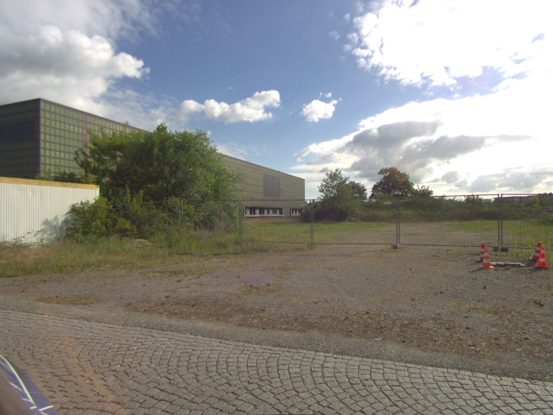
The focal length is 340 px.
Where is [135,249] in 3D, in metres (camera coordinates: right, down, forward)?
(-5.30, 1.54, 13.25)

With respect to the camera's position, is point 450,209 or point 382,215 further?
point 450,209

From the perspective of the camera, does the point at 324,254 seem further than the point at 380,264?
Yes

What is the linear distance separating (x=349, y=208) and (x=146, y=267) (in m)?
42.7

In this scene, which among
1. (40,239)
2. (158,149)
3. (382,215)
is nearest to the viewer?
(40,239)

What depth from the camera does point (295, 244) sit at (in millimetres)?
15124

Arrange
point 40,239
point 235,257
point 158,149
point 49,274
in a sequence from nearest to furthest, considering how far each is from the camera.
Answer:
point 49,274
point 235,257
point 40,239
point 158,149

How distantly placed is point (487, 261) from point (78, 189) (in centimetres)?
1529

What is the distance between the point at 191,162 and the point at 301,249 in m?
10.3

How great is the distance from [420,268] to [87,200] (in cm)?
1377

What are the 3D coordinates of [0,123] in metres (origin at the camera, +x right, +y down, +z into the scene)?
(-22.91, -6.76, 29.74)

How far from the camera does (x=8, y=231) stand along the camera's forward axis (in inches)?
494

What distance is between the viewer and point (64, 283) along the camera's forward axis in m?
7.56

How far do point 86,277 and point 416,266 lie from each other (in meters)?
8.22

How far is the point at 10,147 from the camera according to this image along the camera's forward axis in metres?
29.1

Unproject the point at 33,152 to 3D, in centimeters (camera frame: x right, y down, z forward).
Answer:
(-1911, -422, 2809)

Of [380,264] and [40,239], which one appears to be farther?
[40,239]

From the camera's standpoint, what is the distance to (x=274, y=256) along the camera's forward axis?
11.9 m

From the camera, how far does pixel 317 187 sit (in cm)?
5350

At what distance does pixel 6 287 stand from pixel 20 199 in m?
7.00

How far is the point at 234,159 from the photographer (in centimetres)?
5585

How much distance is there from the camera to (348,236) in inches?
795

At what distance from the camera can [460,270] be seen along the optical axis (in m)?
8.09
